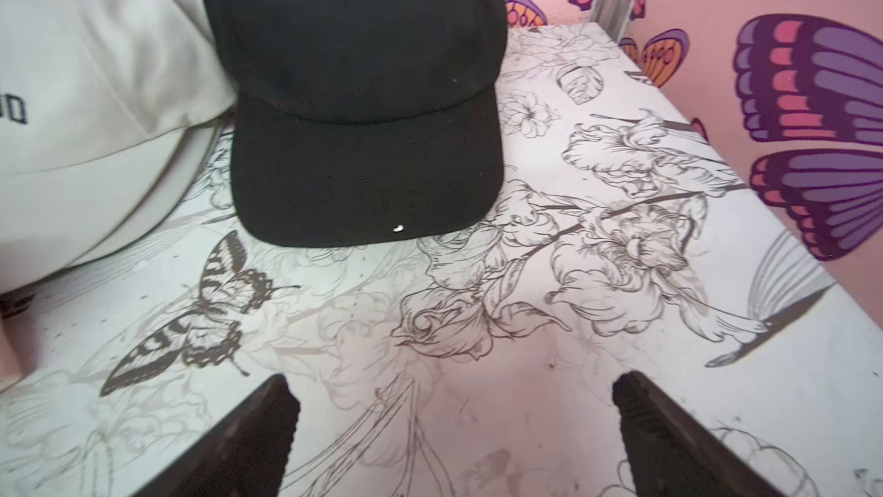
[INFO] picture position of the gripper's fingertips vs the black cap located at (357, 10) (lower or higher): lower
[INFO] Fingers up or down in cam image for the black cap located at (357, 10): up
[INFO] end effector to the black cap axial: 14 centimeters
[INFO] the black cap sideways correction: 5 centimeters left
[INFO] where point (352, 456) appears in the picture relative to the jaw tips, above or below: below
